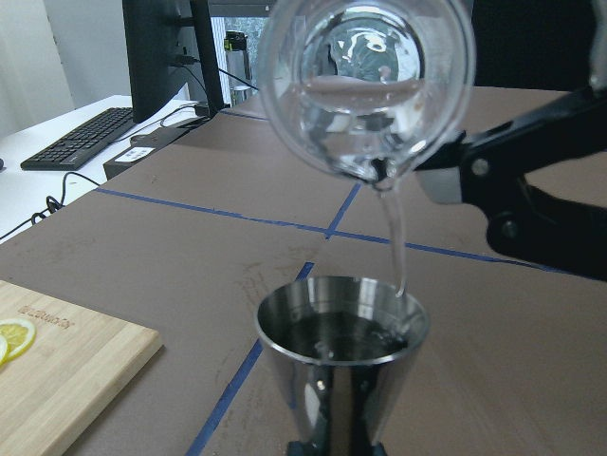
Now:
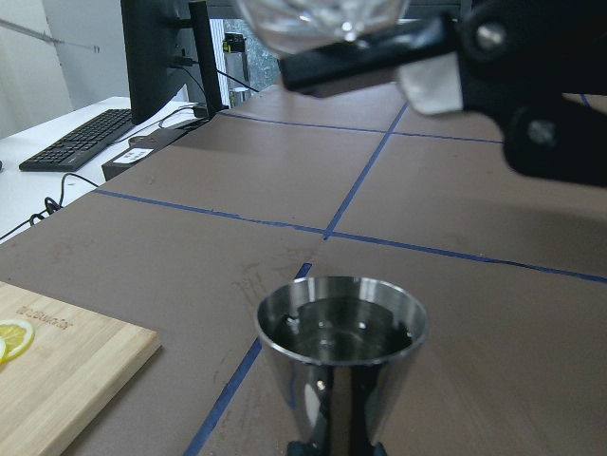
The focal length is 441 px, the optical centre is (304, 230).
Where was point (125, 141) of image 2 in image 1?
[126, 139]
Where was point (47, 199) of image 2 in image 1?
[49, 198]
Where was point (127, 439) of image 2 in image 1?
[129, 439]
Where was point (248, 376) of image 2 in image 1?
[250, 376]
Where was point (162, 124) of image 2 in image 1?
[163, 123]
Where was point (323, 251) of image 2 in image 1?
[325, 250]
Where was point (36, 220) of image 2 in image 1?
[38, 219]
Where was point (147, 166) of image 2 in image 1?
[148, 165]
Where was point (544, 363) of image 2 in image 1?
[548, 363]
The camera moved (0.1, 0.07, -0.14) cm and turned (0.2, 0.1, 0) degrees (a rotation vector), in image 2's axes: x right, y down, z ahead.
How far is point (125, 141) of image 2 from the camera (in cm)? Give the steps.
Match in image 1: (126, 139)
Lens distortion: small
With the camera's turn undone = (126, 139) rotated by (-0.2, -0.1, 0) degrees = (125, 141)
Parallax in x = 125 - 125 = 0 px, too small to triangulate
Estimated depth ~ 116.6 cm
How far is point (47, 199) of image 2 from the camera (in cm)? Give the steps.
Match in image 1: (49, 198)
Lens distortion: small
With the camera's turn undone = (49, 198) rotated by (-0.2, -0.1, 0) degrees = (48, 200)
Parallax in x = 48 - 47 = 1 px, too small to triangulate
Estimated depth ~ 72.4 cm
